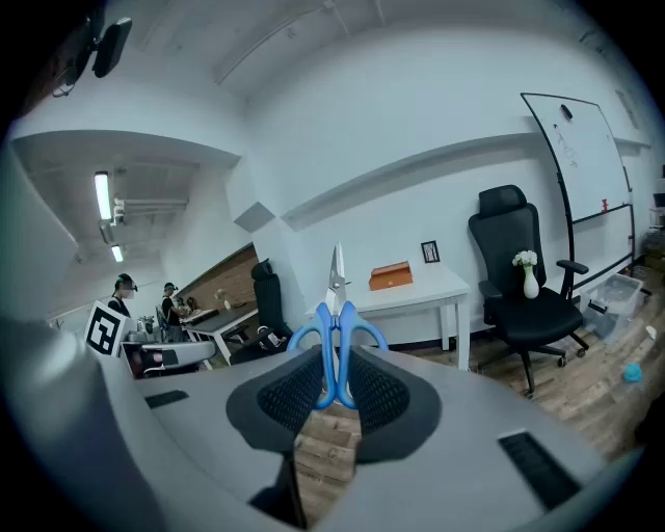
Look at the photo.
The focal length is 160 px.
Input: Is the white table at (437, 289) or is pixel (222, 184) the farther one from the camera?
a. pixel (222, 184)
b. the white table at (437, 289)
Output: a
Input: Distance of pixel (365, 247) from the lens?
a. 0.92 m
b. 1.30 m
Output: b
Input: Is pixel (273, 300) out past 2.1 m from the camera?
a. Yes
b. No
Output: b
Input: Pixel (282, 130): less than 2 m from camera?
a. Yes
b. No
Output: a
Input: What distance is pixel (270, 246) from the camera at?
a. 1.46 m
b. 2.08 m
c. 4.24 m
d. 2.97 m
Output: a
